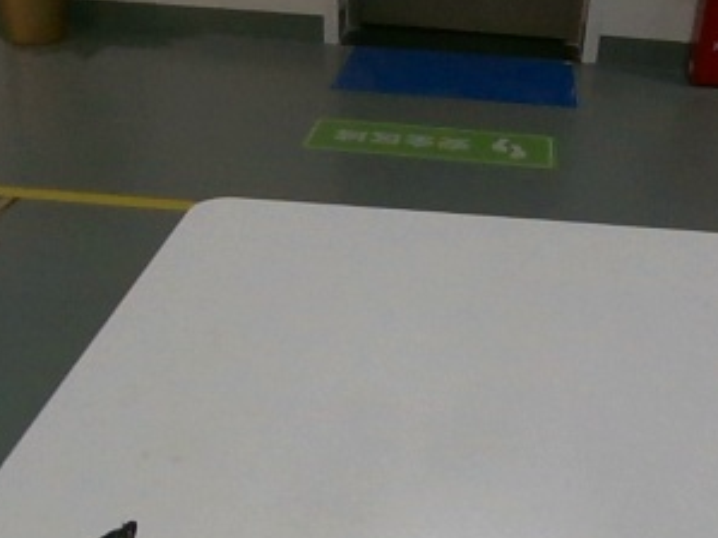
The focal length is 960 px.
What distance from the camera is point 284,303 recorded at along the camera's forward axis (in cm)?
59.6

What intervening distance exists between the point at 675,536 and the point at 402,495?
0.122 m

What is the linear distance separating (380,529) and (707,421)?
0.617 feet

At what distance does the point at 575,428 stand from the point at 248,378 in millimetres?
175

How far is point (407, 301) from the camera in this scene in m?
0.595

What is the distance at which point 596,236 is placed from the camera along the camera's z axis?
68.3 cm

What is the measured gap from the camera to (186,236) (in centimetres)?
68.4

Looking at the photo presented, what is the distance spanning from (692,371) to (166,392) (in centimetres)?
28.7

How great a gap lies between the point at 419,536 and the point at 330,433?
3.47 inches

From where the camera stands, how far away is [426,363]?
0.531 m

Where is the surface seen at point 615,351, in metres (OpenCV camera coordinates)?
(0.148, 0.047, 0.540)

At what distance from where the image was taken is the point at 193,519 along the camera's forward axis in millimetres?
413

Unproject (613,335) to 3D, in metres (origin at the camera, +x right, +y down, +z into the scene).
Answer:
(0.151, 0.039, 0.556)

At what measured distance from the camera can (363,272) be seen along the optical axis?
2.077ft

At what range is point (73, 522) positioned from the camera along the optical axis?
412 mm

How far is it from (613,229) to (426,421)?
28.1 centimetres

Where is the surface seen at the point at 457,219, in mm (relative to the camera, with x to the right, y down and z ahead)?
(73, -35, 706)

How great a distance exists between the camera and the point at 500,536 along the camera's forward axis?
398 millimetres
